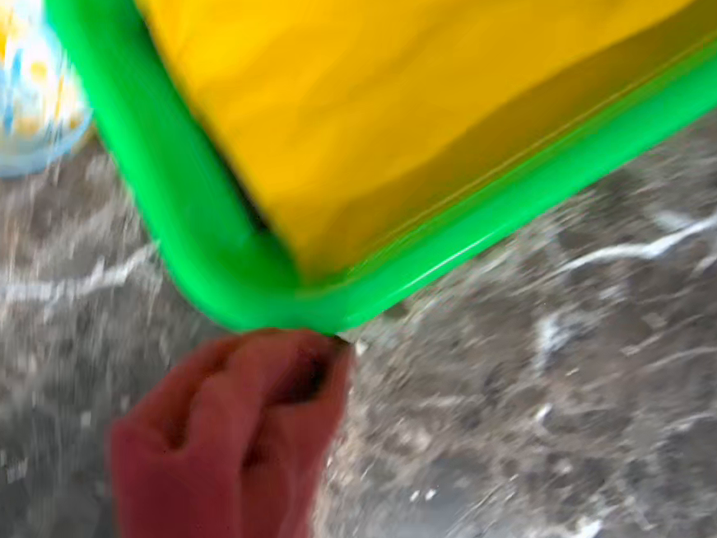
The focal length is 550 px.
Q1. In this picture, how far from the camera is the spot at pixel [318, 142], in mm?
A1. It's about 299 mm away.

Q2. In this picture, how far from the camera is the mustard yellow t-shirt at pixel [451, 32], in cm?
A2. 30.4 cm or so.

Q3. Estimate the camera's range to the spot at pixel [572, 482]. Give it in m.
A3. About 0.323 m.

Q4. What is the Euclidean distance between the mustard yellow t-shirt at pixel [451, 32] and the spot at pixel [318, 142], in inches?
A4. It's about 3.3 in.

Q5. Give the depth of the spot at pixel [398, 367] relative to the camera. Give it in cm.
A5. 32.9 cm or so.

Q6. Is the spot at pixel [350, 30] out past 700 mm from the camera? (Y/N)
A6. N

